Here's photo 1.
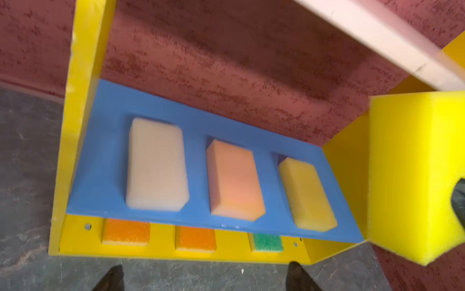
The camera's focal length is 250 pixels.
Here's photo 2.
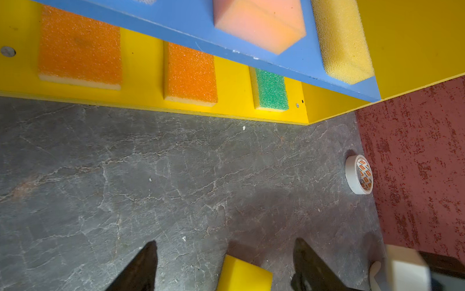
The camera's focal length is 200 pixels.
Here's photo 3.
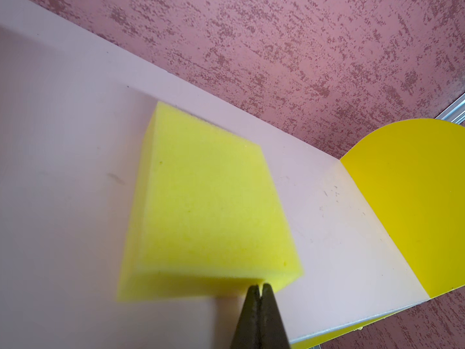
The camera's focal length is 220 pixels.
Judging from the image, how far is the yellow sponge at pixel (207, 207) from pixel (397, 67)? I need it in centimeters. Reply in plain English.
Approximately 43.0 centimeters.

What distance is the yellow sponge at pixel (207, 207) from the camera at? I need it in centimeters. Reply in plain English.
The depth is 9.7 centimeters.

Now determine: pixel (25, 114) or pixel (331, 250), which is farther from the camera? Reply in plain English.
Pixel (331, 250) is further away.

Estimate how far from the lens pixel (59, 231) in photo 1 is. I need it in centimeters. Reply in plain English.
It's roughly 27.5 centimeters from the lens.

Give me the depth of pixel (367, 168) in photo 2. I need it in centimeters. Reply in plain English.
Roughly 54.1 centimeters from the viewpoint.

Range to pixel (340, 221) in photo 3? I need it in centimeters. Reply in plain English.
I'd estimate 21.0 centimeters.

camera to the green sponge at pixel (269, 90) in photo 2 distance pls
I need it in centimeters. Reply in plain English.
That's 34.5 centimeters.

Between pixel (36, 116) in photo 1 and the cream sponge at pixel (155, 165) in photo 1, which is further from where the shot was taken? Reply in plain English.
Pixel (36, 116) in photo 1 is deeper.

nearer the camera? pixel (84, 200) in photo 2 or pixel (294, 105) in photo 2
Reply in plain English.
Pixel (84, 200) in photo 2, by the look of it.

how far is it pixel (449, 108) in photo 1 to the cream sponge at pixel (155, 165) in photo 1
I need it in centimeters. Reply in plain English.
Roughly 26.2 centimeters.

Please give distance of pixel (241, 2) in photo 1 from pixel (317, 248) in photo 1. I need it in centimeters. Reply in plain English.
~48.5 centimeters

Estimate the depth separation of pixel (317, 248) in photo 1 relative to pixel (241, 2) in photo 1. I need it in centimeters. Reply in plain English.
That's about 15.7 centimeters.

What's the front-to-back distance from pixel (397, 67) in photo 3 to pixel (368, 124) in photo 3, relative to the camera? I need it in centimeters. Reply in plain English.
My estimate is 8.8 centimeters.

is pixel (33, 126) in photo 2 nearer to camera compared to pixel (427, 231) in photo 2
Yep

